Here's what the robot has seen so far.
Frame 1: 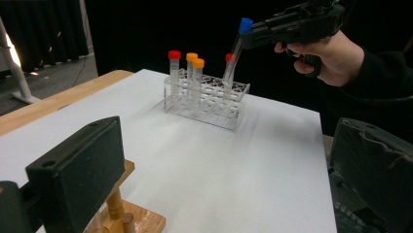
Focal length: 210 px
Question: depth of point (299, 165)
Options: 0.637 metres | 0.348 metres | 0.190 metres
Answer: 0.348 metres

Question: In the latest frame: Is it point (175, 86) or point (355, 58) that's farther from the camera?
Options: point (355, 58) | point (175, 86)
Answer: point (175, 86)

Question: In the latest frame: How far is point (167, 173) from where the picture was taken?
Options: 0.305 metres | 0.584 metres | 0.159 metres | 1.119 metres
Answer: 0.305 metres

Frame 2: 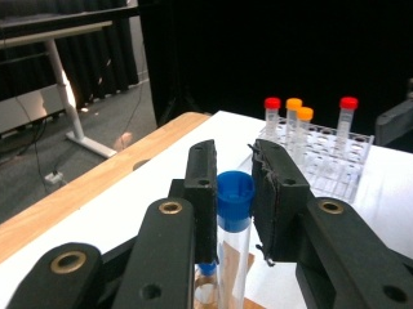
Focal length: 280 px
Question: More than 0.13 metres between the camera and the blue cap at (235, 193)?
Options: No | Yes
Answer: No

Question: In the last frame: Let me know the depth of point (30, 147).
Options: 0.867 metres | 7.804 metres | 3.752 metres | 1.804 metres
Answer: 1.804 metres

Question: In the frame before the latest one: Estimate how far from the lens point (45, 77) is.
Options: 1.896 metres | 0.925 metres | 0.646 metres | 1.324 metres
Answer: 1.896 metres

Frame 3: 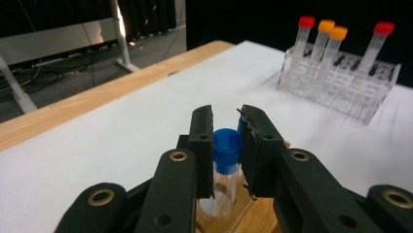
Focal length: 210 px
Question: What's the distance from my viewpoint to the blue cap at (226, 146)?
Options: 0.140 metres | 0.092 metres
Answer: 0.092 metres

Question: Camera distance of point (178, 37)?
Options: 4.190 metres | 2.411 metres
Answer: 2.411 metres

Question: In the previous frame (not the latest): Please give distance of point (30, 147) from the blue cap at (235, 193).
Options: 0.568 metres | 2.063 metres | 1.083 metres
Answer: 2.063 metres

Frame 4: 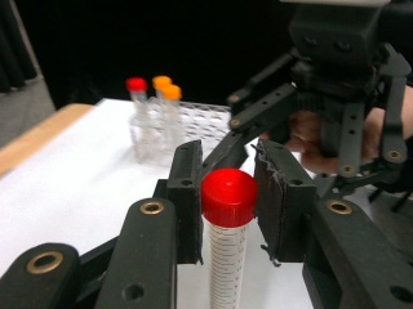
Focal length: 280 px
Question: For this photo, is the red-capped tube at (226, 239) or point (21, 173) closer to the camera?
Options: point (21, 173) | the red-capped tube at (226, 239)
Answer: the red-capped tube at (226, 239)

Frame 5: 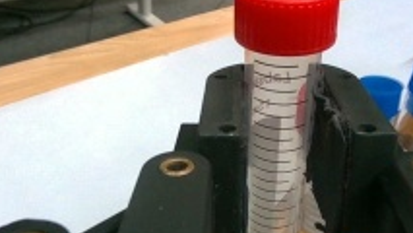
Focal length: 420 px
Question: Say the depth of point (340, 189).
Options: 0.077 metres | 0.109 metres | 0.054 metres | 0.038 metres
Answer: 0.077 metres

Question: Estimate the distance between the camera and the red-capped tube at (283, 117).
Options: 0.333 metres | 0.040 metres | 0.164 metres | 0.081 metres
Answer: 0.081 metres

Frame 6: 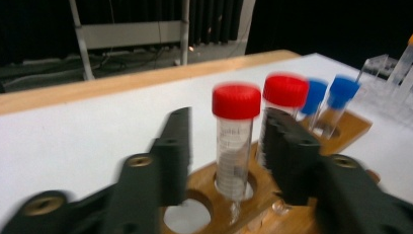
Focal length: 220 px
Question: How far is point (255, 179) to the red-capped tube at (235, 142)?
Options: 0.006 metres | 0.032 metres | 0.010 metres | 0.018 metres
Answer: 0.032 metres

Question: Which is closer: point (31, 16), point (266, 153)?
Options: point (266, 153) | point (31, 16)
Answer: point (266, 153)

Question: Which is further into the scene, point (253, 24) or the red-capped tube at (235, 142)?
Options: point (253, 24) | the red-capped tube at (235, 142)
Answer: point (253, 24)

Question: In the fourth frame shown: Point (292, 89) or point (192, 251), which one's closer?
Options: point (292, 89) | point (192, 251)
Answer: point (192, 251)

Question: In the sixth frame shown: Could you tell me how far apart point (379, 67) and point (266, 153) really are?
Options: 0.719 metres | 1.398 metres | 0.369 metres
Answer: 0.369 metres

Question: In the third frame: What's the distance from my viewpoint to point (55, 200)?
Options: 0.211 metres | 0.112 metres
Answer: 0.211 metres

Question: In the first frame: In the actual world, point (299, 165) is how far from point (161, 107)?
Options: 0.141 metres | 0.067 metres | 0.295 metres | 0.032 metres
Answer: 0.295 metres

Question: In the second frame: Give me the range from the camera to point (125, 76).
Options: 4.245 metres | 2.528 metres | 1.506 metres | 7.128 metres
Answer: 2.528 metres

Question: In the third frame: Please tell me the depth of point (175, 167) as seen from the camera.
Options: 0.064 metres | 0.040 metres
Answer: 0.064 metres

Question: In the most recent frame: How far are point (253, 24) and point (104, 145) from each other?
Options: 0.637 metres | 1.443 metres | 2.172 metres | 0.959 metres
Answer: 1.443 metres

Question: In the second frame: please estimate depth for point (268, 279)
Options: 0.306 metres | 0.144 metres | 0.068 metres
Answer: 0.306 metres

